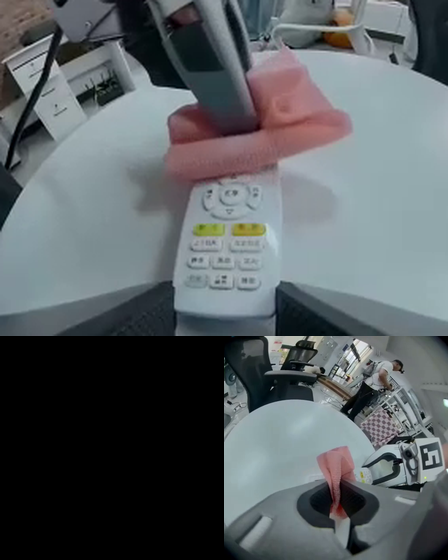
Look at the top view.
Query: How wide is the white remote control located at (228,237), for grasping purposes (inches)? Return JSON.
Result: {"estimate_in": 2.0}
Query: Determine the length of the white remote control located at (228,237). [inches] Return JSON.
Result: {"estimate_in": 2.8}
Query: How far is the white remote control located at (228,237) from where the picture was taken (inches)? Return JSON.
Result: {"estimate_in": 4.6}
